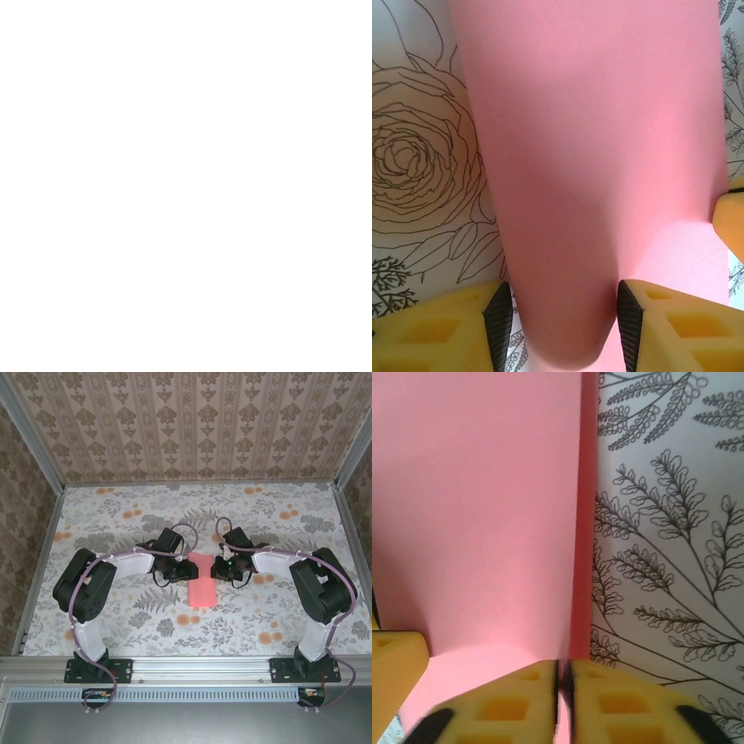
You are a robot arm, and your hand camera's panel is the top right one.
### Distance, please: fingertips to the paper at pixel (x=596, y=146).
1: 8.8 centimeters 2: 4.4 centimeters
2

